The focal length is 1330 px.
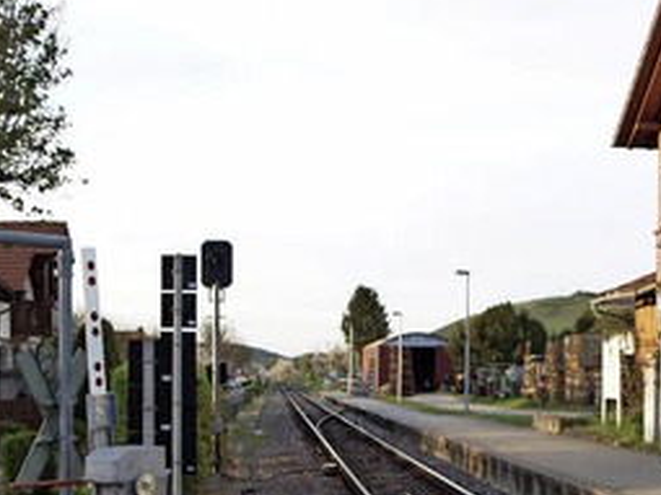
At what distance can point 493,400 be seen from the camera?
238 feet

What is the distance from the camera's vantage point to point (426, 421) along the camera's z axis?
4566cm

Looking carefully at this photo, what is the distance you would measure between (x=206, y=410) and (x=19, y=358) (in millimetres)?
9732

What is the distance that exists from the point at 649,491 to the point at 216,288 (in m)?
6.69

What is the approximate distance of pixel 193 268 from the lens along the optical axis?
626 inches

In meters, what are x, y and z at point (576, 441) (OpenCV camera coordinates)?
(5.44, 4.31, 28.93)

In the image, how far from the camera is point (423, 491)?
22837 mm

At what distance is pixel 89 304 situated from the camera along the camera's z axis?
11.3 metres

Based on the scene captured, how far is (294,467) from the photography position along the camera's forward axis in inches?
1131

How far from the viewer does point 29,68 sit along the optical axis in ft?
57.6

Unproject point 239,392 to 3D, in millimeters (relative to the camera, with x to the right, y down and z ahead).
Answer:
(-4331, 7045, 65218)

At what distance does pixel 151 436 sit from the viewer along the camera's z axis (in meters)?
14.4

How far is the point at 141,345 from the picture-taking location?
1520 centimetres

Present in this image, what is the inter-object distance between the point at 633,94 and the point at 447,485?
12193 millimetres

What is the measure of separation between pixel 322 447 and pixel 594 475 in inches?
656

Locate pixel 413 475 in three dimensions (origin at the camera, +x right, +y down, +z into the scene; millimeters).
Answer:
(1642, 4543, 26321)
